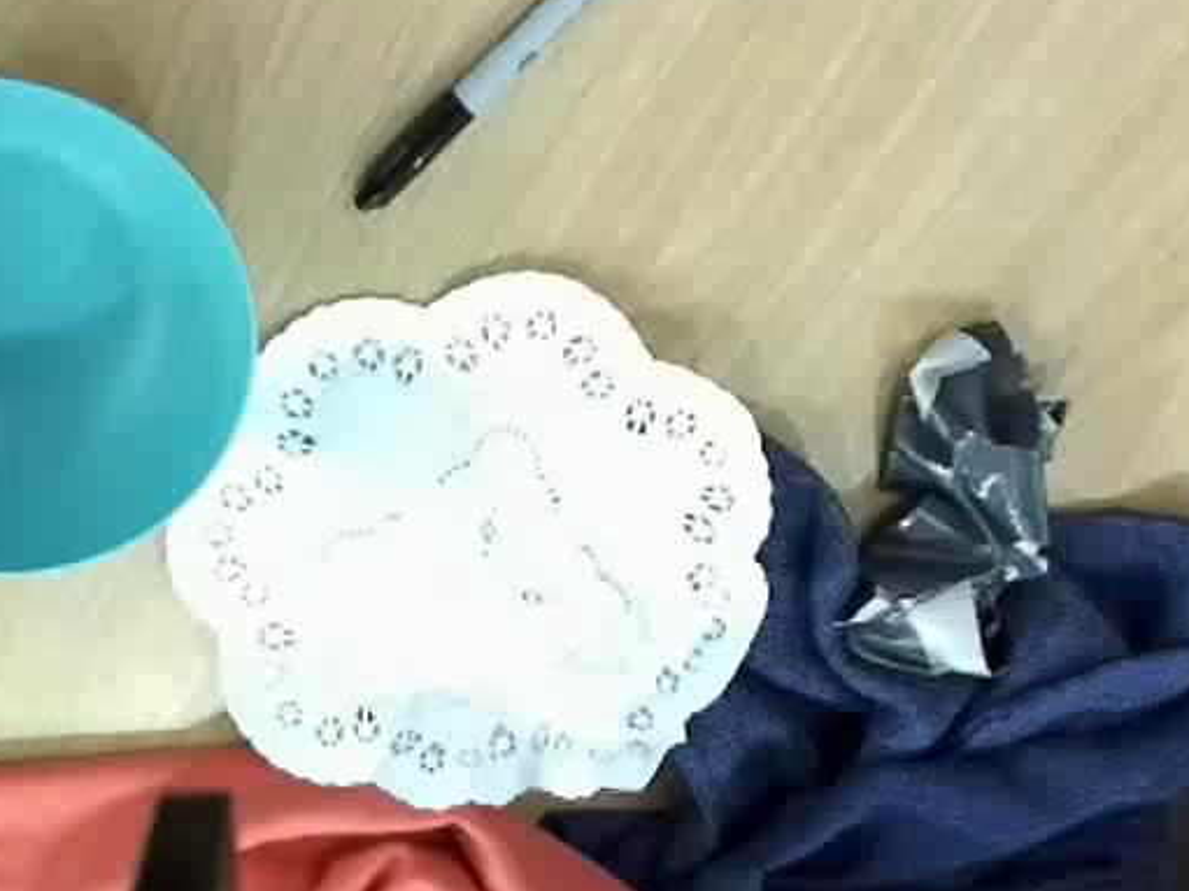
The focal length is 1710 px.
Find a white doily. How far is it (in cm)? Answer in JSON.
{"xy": [466, 536], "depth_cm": 66.1}
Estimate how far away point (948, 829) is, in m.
0.716
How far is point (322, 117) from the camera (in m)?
0.583
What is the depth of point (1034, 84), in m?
0.603
